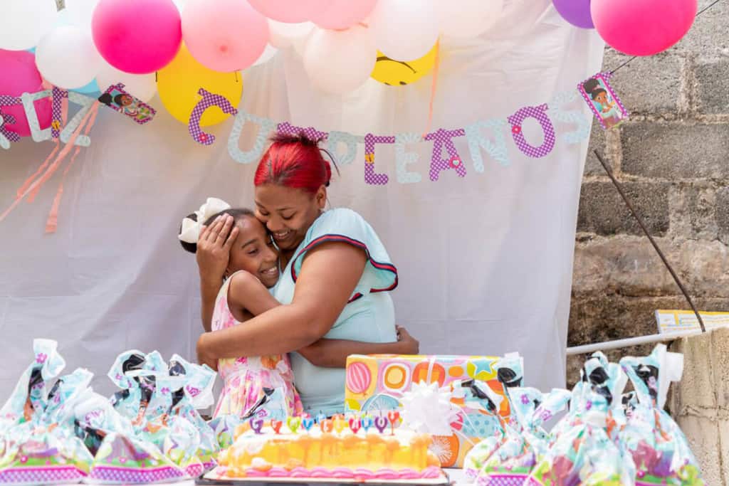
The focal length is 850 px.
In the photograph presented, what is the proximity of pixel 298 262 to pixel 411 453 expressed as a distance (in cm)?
88

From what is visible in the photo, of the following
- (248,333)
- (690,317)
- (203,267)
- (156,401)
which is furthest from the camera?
(690,317)

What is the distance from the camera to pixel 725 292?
280 centimetres

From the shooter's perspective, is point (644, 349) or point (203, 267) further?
point (644, 349)

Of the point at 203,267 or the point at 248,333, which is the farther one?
the point at 203,267

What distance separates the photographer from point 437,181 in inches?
98.7

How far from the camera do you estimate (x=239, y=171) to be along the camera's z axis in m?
2.58

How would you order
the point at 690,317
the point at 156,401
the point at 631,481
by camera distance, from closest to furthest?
the point at 631,481 → the point at 156,401 → the point at 690,317

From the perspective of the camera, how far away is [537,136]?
93.6 inches

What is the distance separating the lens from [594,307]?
2838 mm

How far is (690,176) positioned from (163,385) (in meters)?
2.11

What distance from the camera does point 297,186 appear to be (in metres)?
2.16

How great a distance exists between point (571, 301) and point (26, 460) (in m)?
2.02

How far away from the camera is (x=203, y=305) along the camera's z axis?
235 centimetres

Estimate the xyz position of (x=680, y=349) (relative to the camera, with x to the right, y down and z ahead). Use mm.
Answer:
(929, 314, 2482)

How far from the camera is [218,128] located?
255 centimetres

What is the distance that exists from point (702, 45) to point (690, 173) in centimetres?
45

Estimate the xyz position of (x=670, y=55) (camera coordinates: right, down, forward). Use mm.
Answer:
(1047, -643, 2895)

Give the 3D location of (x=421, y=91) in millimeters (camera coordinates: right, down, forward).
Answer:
(163, -435, 2428)

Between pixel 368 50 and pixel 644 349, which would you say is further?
pixel 644 349

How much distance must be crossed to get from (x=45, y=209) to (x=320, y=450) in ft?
5.13

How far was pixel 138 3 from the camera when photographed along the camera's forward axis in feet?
6.70

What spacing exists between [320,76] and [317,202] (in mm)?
327
